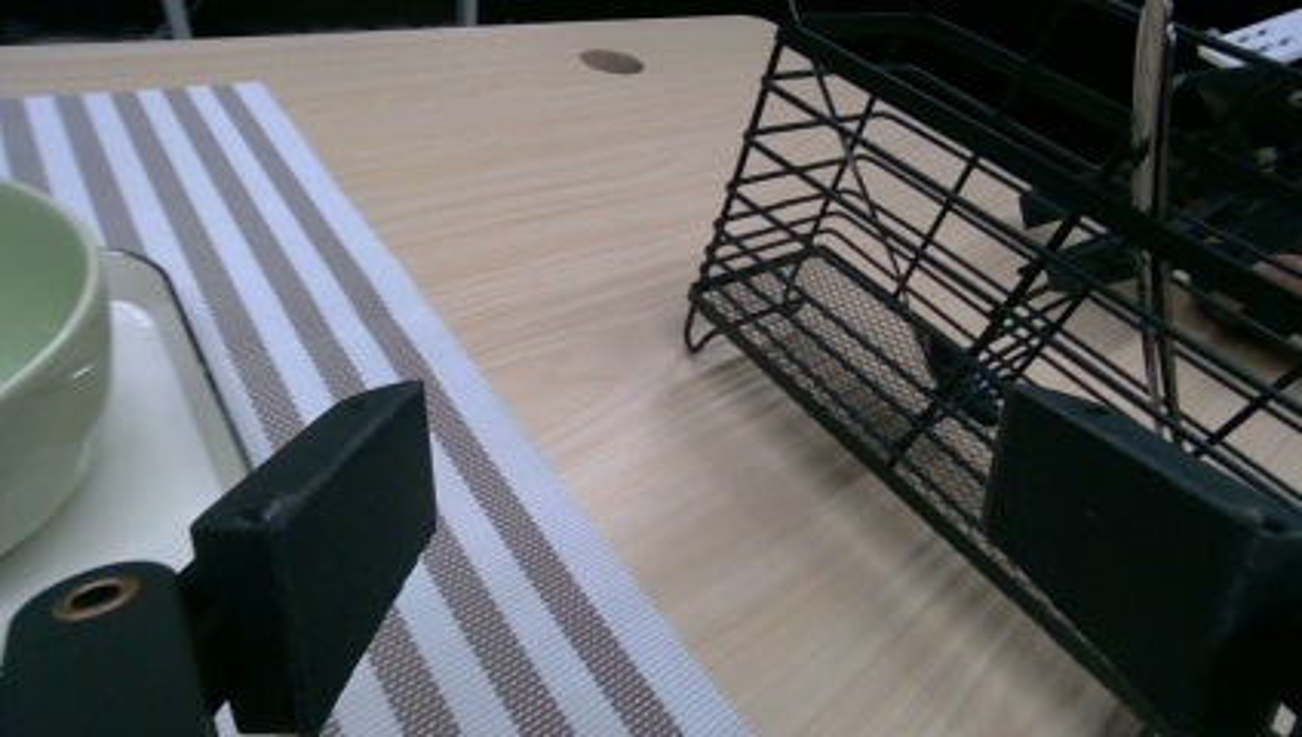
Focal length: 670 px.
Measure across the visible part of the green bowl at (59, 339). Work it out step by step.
Physical size ≈ 7.7 cm
Edges: (55, 204), (55, 514)
Size in the image = 514 − 204 = 310 px
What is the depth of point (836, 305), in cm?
32.6
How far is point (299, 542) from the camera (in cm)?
6.3
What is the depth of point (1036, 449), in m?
0.087
